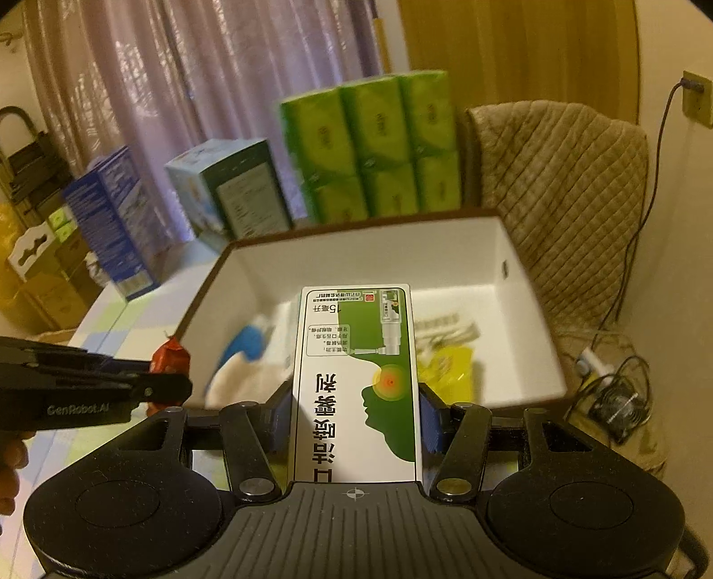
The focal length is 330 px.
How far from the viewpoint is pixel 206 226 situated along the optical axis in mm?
581

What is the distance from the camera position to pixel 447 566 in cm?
3.6

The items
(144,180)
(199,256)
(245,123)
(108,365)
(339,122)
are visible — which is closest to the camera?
(108,365)

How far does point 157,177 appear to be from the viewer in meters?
1.429

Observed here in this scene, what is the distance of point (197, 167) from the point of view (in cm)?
47.0

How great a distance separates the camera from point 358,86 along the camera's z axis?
38.7cm

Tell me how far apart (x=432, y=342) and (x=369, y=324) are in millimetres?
226

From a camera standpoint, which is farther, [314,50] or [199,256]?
[314,50]

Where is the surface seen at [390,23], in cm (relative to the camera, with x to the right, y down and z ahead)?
(7.4, -58.8, 57.0)

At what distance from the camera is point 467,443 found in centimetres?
7.1

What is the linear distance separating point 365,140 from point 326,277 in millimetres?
197

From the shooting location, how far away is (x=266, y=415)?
99 millimetres

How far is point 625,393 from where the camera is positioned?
0.508m

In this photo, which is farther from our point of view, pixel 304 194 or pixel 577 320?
pixel 577 320

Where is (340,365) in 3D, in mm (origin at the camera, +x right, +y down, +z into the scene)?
(-6, 30, 130)

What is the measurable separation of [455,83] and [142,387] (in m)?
0.600

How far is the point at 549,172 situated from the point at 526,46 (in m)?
0.242

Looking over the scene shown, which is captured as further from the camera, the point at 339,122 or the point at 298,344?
the point at 339,122

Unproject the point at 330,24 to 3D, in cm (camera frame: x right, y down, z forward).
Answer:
(-9.8, -102.1, 99.3)

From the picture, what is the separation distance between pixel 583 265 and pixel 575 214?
0.409ft

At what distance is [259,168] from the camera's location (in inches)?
19.59

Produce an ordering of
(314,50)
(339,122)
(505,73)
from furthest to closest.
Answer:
(314,50), (505,73), (339,122)

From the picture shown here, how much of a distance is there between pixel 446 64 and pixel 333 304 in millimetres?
531
